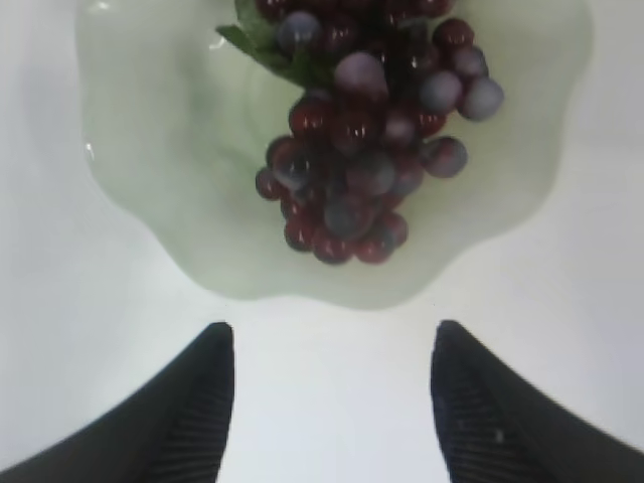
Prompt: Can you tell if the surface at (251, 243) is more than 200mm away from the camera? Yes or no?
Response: Yes.

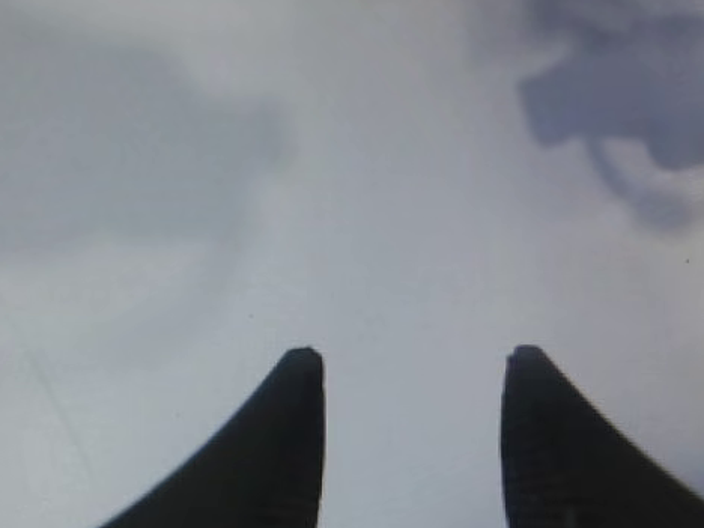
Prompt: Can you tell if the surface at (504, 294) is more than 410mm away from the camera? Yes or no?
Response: No.

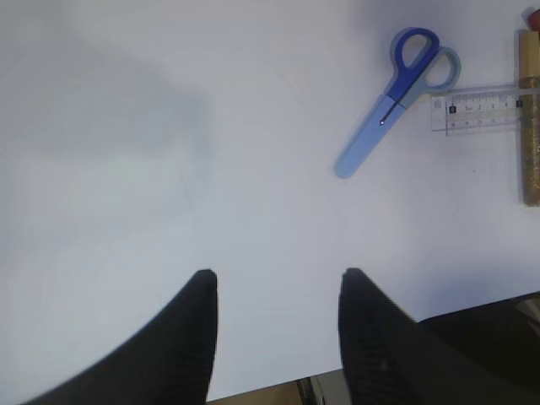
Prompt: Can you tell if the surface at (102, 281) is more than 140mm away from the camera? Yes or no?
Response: Yes.

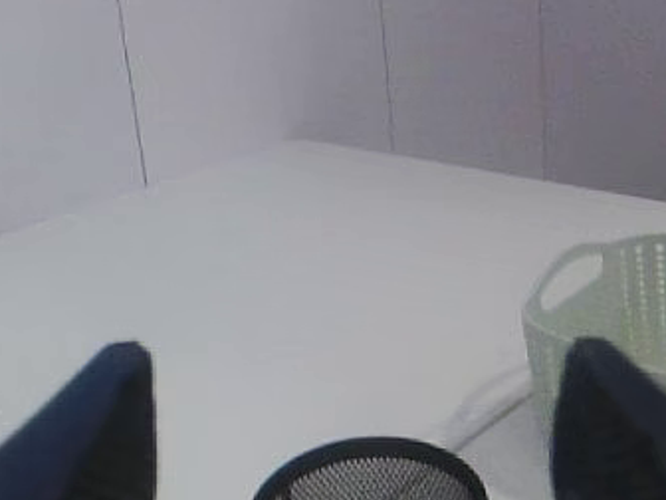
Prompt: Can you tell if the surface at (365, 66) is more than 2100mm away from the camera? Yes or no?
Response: No.

